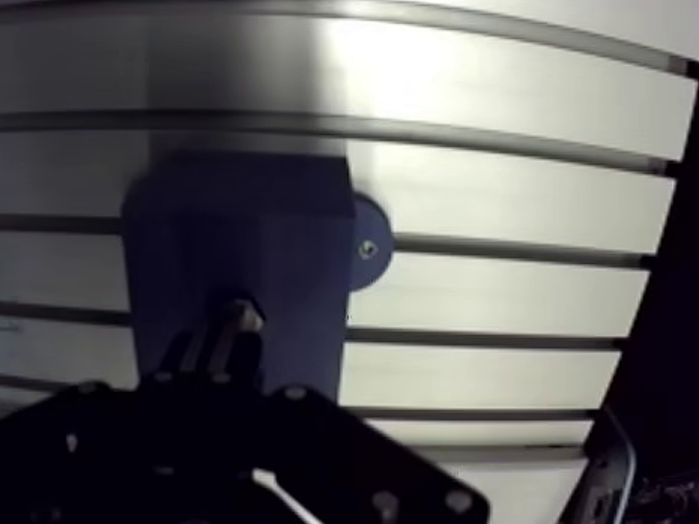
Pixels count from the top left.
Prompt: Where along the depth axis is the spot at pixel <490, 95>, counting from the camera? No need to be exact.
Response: around 23 cm

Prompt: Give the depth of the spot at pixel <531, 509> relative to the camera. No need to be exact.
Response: around 33 cm

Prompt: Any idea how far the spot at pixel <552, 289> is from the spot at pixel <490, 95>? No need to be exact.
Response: around 10 cm

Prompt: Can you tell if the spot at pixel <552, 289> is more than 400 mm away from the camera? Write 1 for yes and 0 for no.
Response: 0

